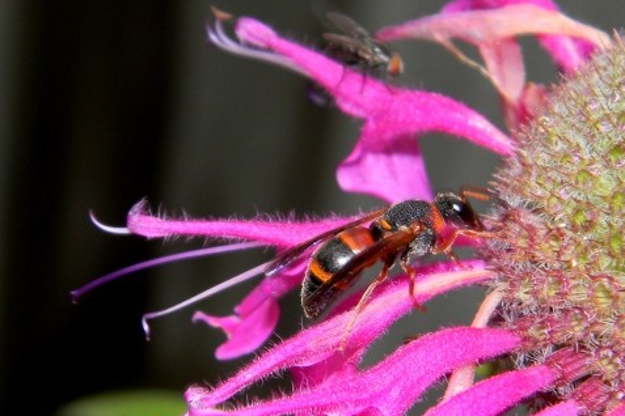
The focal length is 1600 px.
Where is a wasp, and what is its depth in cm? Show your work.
Pixel: (381, 245)
Endpoints: (266, 274), (492, 198)
Span in the image = √((492 − 266)² + (274 − 198)²) = 238 px
Actual span ≈ 1.3 cm
Distance = focal length × actual span ÷ span in the image = 1600 × 1.3 ÷ 238 = 8.7 cm
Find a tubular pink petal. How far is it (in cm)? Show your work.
Pixel: (336, 330)
Endpoints: (189, 403), (477, 264)
Span in the image = √((477 − 189)² + (403 − 264)²) = 320 px
Actual span ≈ 1.6 cm
Distance = focal length × actual span ÷ span in the image = 1600 × 1.6 ÷ 320 = 8.0 cm
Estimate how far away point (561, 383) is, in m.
0.08
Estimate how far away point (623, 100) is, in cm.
8.5
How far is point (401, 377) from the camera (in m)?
0.08
